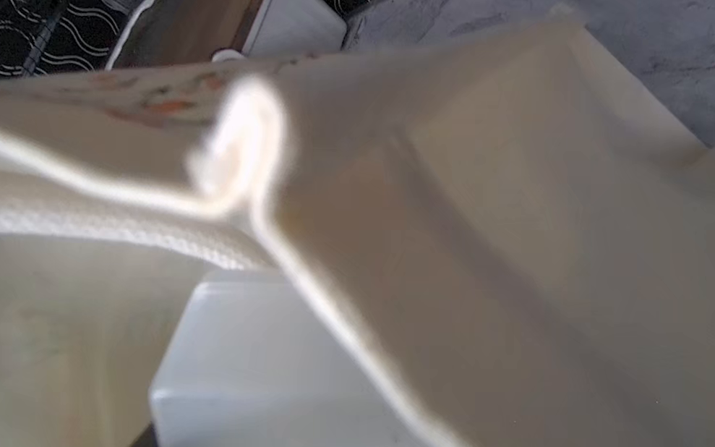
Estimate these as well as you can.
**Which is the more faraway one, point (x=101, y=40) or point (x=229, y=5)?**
point (x=101, y=40)

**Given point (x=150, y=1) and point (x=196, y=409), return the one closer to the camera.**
point (x=196, y=409)

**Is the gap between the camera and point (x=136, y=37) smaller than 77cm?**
yep

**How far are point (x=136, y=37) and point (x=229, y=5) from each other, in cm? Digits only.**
11.6

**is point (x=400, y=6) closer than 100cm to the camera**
yep

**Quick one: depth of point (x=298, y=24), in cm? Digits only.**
62.1

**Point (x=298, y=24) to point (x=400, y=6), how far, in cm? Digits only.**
13.8

